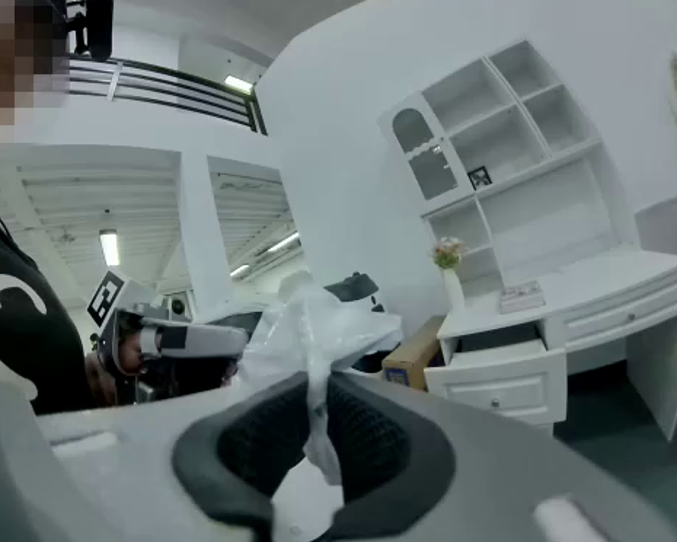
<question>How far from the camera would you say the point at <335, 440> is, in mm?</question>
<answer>Around 101 millimetres</answer>
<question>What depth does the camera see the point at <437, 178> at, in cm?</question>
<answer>Around 104.4 centimetres</answer>
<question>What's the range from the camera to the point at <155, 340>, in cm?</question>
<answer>Around 14.5 centimetres</answer>
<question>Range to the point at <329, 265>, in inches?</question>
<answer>Around 73.9 inches</answer>
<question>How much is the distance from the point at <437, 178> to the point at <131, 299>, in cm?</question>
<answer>Around 124.3 centimetres</answer>
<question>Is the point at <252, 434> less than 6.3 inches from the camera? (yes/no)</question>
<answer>Yes</answer>
